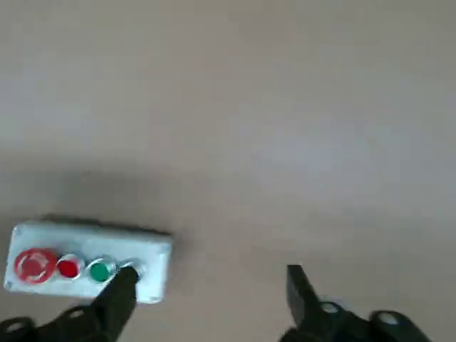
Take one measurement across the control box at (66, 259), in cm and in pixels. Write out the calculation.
Physical size: about 17.3 cm
Edge pixels: (8, 254), (167, 268)
Apparent size = sqrt((167 - 8)^2 + (268 - 254)^2) = 160 px
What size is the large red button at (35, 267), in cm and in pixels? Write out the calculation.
Physical size: about 3.6 cm
Edge pixels: (35, 248), (35, 283)
Apparent size = 283 - 248 = 35 px
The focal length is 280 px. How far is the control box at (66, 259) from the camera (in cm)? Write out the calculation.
Distance from the camera = focal length * physical size / apparent size = 280 * 17.3 / 160 = 30.3 cm
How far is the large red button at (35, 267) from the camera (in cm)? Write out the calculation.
Distance from the camera = focal length * physical size / apparent size = 280 * 3.6 / 35 = 28.8 cm
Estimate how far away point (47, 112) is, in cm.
36.4
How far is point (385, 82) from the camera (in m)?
0.42
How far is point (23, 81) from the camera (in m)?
0.36
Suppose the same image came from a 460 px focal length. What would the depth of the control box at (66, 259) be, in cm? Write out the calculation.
Distance from the camera = focal length * physical size / apparent size = 460 * 17.3 / 160 = 49.7 cm
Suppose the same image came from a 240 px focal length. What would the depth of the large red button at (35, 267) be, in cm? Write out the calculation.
Distance from the camera = focal length * physical size / apparent size = 240 * 3.6 / 35 = 24.7 cm
